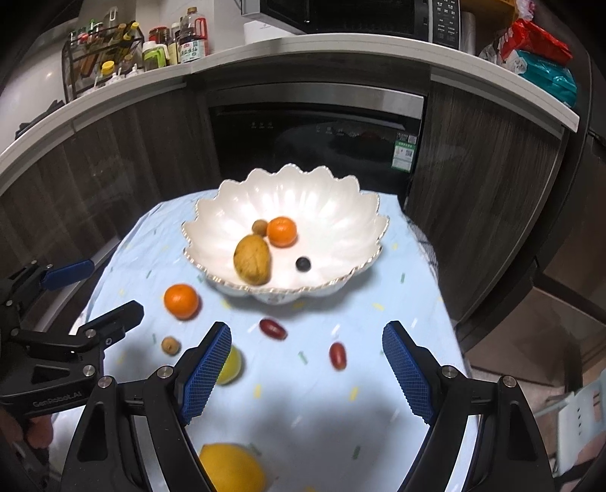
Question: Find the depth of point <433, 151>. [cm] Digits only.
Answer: 39.2

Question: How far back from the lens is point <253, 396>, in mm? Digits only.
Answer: 204

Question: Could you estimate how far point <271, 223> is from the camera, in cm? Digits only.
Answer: 33.5

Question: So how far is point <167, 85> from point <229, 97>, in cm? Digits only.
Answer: 19.5

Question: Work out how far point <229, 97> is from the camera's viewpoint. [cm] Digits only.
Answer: 49.8

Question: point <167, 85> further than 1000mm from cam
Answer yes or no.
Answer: No

